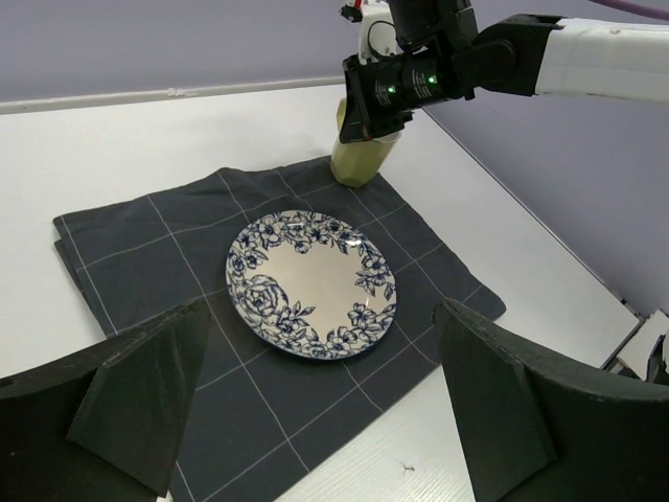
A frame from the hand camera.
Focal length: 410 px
measured fingertip distance to the placemat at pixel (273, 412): 297 millimeters
